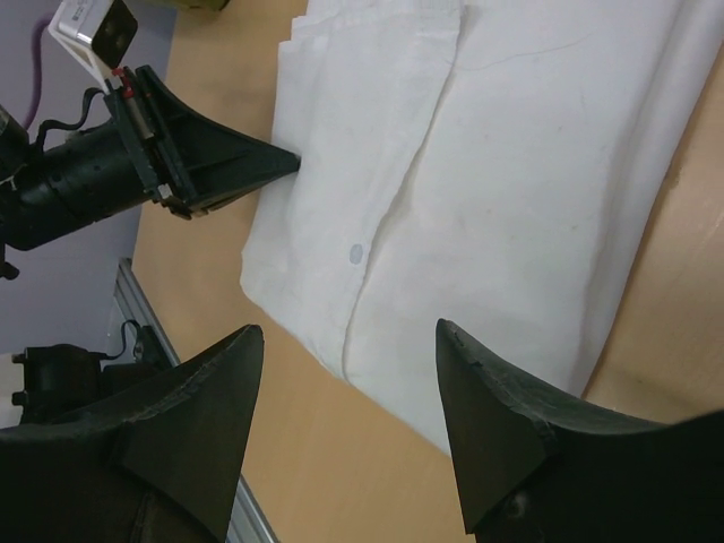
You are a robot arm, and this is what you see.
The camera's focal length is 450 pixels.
sensor-to-surface at [272, 455] distance ... 36.7 cm
closer one (the surface at [265, 210], the surface at [507, 52]) ... the surface at [507, 52]
camera-to-surface at [351, 62] distance ... 28.0 cm
3D distance between the surface at [265, 210] and the surface at [476, 19] ... 22.4 cm
distance from camera to the surface at [476, 19] ... 21.1 cm
estimated depth of the surface at [248, 456] ... 39.8 cm
dist the surface at [248, 456] to the surface at [272, 455] ... 4.3 cm
